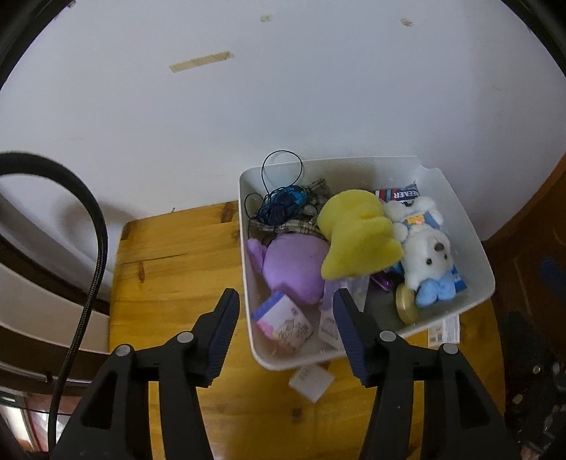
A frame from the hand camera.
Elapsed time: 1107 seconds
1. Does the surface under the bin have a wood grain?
Yes, it does.
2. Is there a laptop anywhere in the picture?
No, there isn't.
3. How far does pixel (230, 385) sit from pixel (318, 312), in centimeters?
14.6cm
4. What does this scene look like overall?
A white bin filled with a jumble of soft toys and small items sits on a wooden surface against a pale wall. Two black gripper fingers reach in from the bottom of the view, and a thick black cable curves along the left side.
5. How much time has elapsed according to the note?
The elapsed time is 1107 seconds.
